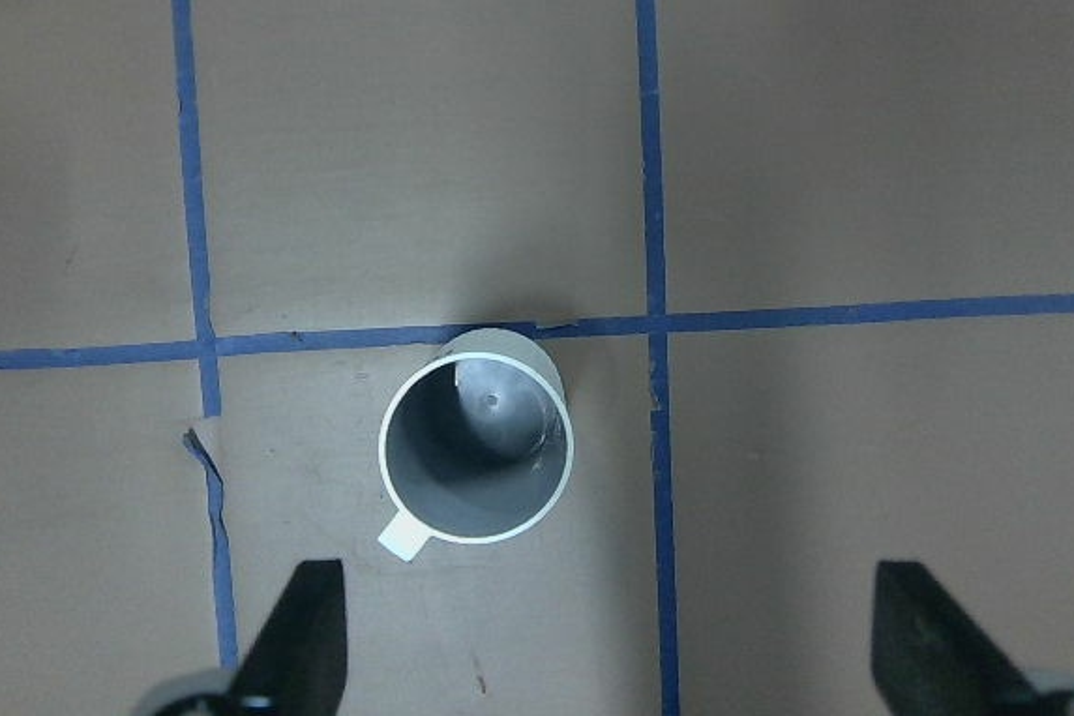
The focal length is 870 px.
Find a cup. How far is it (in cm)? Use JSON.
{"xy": [475, 452], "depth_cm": 46.3}
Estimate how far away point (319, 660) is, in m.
0.13
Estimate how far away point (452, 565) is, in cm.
47.0
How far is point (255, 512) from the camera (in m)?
0.47
